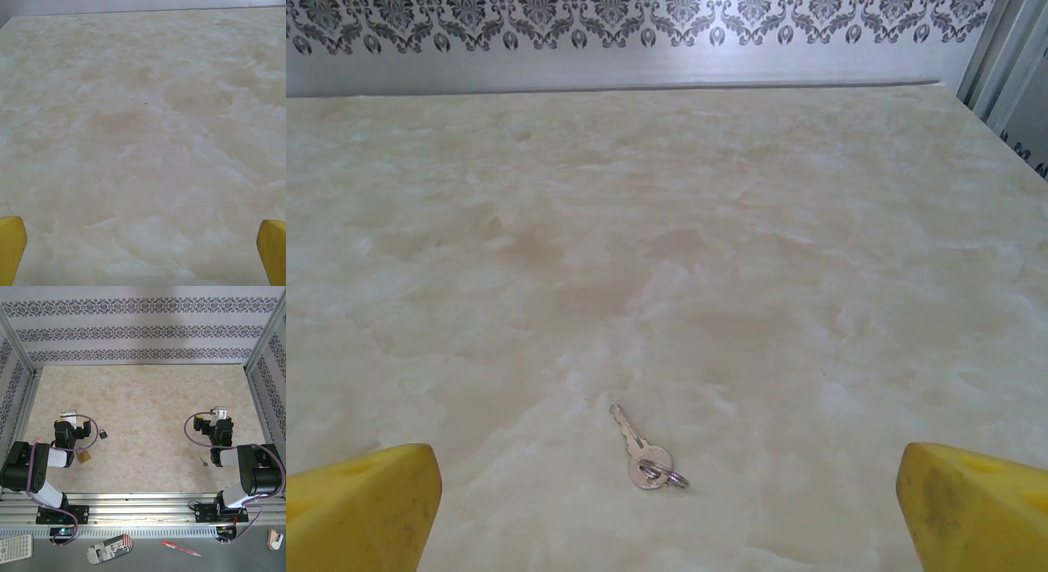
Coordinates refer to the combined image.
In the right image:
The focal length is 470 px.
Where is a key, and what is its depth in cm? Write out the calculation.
Location: (649, 457)
Endpoints: (611, 408), (663, 486)
Span in pixels = sqrt((663 - 611)^2 + (486 - 408)^2) = 94 px
Physical span ≈ 3.9 cm
Distance = focal length * physical span / span in pixels = 470 * 3.9 / 94 = 19.5 cm
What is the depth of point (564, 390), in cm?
20.4
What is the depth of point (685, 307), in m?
0.238
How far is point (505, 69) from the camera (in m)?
0.419
